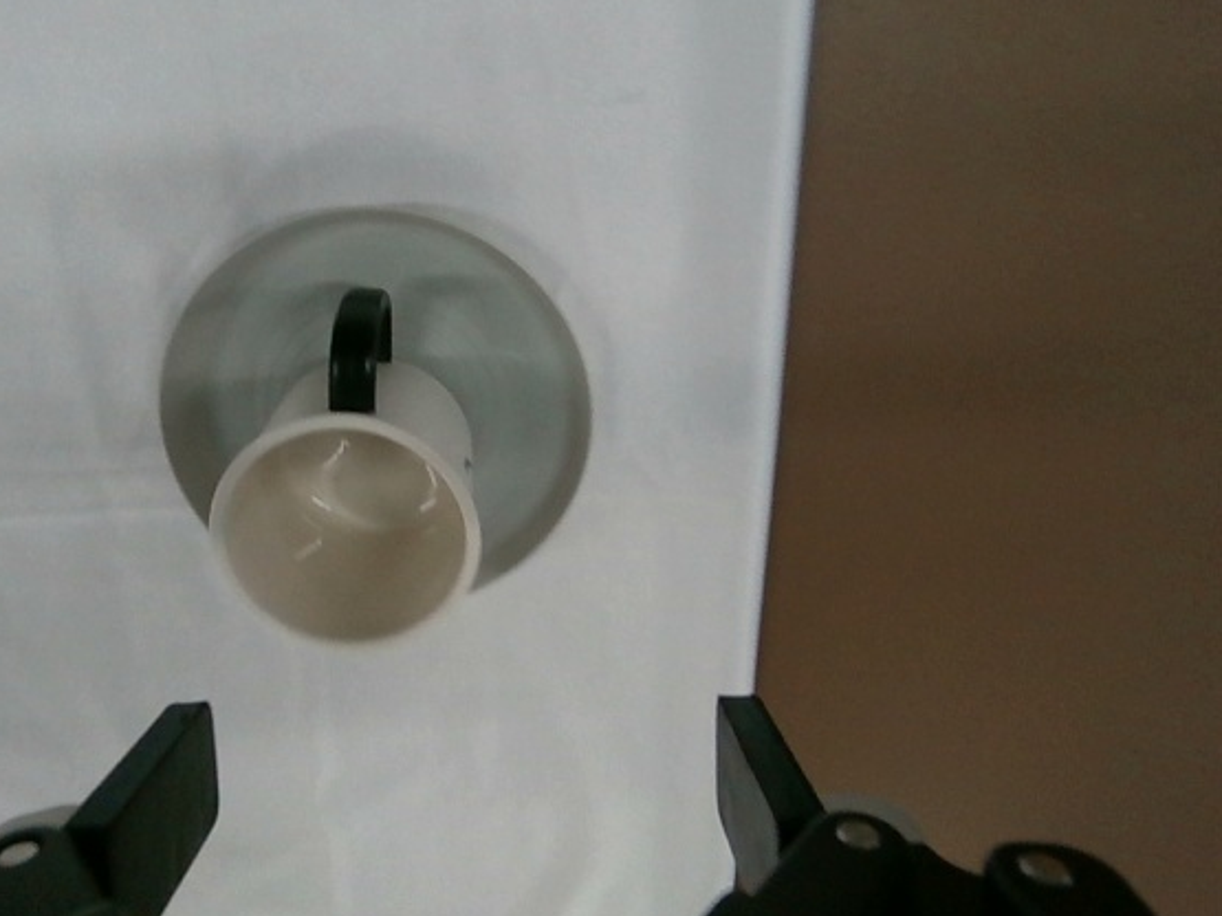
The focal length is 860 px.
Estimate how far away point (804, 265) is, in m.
0.357
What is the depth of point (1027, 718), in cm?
44.9
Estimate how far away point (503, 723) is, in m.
0.438
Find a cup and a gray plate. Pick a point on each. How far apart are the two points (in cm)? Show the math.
Cup: pixel (344, 516), depth ≈ 39.0 cm
Gray plate: pixel (476, 322), depth ≈ 35.7 cm
Difference across the image ≈ 10.6 cm
Depth difference = 39.0 − 35.7 = 3.3 cm
Total distance = √(difference across the image² + depth difference²) = √(10.6² + 3.3²) = 11.1 cm
